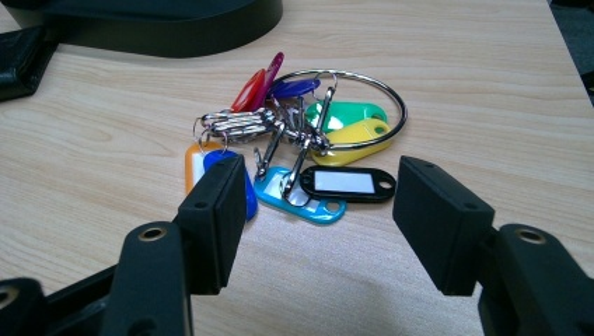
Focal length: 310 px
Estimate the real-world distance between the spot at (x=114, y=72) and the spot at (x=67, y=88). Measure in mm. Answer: 35
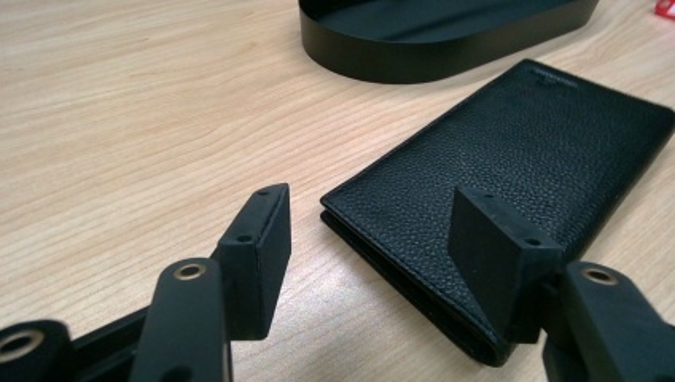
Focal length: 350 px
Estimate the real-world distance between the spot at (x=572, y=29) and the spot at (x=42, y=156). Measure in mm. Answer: 406
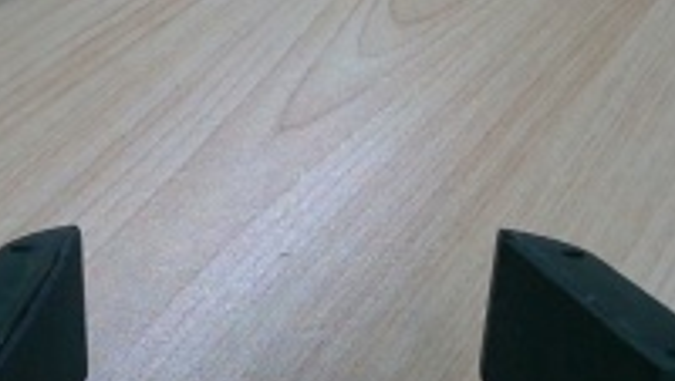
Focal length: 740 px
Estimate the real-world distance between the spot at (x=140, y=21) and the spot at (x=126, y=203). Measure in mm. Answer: 59
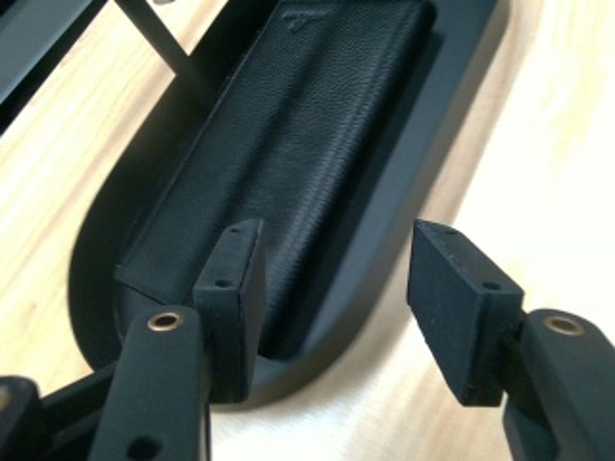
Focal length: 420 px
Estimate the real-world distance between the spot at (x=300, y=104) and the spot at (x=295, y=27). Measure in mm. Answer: 61
